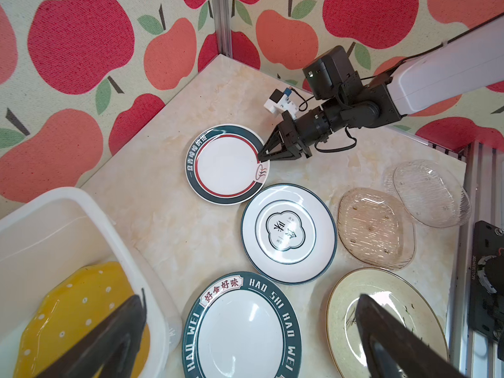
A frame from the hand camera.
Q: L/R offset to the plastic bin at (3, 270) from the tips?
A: left 0.304 meters
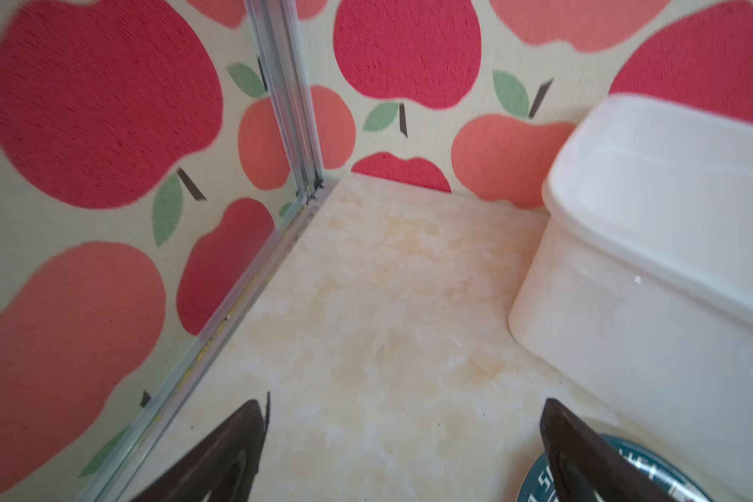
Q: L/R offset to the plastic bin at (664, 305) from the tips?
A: right 0.176 meters
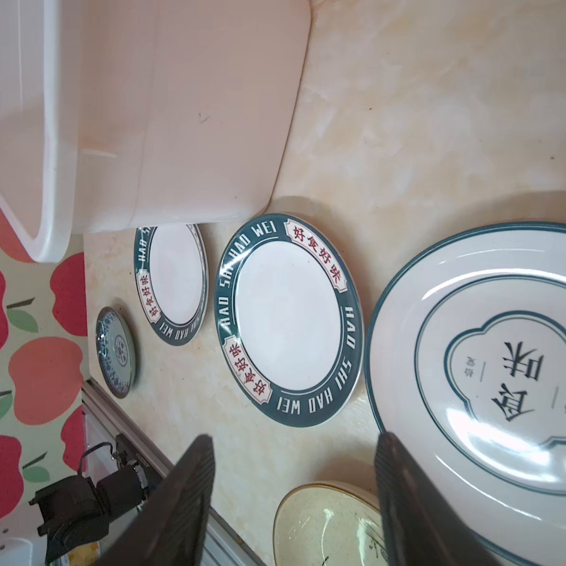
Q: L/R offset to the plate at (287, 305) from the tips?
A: left 0.003 meters
